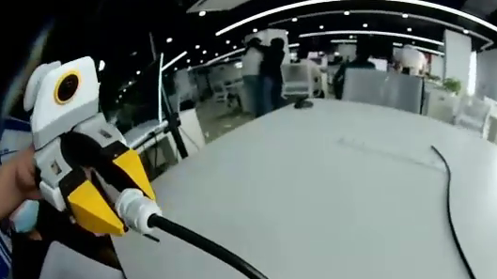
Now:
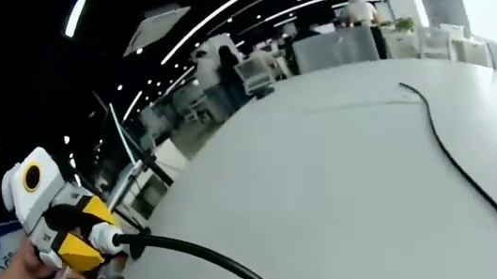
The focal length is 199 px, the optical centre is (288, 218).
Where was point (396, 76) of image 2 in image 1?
[428, 136]
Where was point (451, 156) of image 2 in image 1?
[454, 230]
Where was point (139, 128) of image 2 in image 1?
[170, 86]
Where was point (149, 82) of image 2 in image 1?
[197, 47]
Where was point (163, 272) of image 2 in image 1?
[153, 240]
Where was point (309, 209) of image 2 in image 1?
[318, 234]
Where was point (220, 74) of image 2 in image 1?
[264, 67]
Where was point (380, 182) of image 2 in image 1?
[387, 233]
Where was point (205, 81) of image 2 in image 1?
[248, 67]
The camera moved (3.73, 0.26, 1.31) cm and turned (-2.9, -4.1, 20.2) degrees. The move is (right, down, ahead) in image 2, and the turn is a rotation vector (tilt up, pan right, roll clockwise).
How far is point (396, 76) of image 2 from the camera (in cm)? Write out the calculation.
Match in image 1: (428, 136)
Lens distortion: too large to triangulate
Estimated depth ≈ 46.3 cm
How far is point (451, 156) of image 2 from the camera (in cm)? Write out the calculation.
Match in image 1: (454, 230)
Lens distortion: too large to triangulate
Estimated depth ≈ 20.6 cm
